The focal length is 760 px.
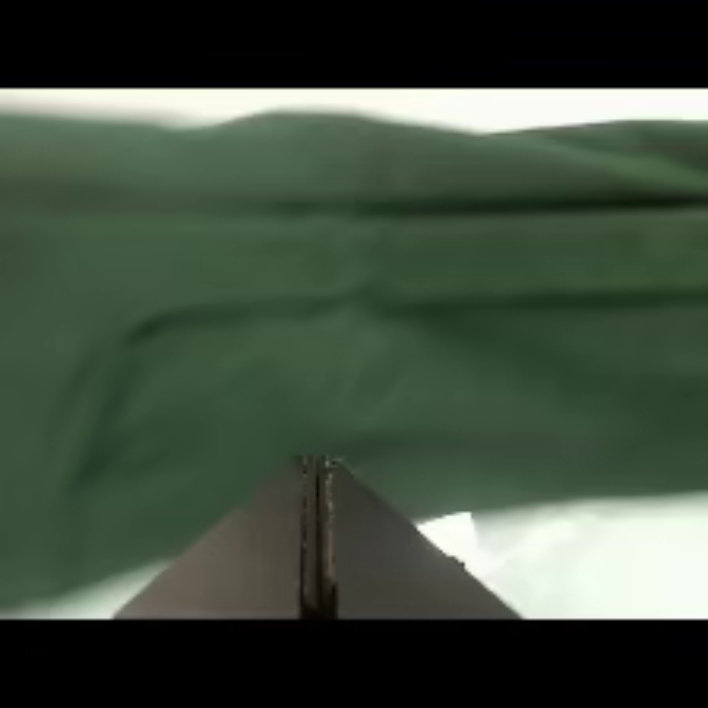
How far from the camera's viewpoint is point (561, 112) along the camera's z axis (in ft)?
1.301
